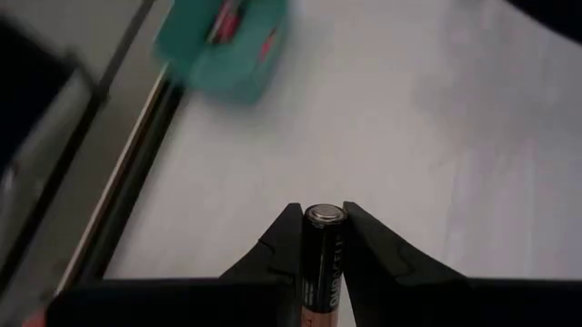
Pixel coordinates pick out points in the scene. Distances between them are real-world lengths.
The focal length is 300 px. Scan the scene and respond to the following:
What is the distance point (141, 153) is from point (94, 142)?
126.9 cm

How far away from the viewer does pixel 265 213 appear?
0.27m

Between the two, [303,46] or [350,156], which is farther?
[303,46]

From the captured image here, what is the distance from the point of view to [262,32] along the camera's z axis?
1.082ft

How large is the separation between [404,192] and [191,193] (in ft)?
0.66

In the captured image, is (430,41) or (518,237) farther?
(430,41)

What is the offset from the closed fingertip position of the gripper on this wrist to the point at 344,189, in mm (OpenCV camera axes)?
(37, 2, 160)

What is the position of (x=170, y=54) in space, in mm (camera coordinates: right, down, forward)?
(-120, -110, 286)

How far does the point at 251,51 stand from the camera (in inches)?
12.79

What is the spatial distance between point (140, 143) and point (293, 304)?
288 millimetres

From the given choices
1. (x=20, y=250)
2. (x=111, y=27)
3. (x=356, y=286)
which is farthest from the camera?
(x=111, y=27)

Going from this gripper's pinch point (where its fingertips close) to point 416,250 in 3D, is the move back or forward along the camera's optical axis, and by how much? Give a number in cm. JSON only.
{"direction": "back", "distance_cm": 4.0}

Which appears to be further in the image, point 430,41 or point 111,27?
point 111,27

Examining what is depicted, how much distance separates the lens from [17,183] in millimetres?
1320

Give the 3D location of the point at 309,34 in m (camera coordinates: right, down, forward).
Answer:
(0.018, -0.145, 0.325)

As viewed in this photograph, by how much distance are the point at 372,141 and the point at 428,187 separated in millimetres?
65

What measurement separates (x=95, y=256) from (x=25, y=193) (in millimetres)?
1446

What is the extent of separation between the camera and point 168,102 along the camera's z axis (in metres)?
0.31

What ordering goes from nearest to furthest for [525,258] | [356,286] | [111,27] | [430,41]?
[356,286] < [525,258] < [430,41] < [111,27]

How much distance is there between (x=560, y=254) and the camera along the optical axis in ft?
0.76

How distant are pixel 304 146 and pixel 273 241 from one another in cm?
21.6

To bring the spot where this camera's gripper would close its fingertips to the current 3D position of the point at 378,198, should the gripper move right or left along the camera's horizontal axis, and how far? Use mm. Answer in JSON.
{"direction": "right", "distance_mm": 66}

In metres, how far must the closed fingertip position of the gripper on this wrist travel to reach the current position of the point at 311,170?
0.17

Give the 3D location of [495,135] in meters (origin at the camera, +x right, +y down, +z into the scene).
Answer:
(0.184, -0.028, 0.265)

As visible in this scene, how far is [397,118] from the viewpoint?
11.12 inches

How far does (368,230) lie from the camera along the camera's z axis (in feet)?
0.27

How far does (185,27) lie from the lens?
299 mm
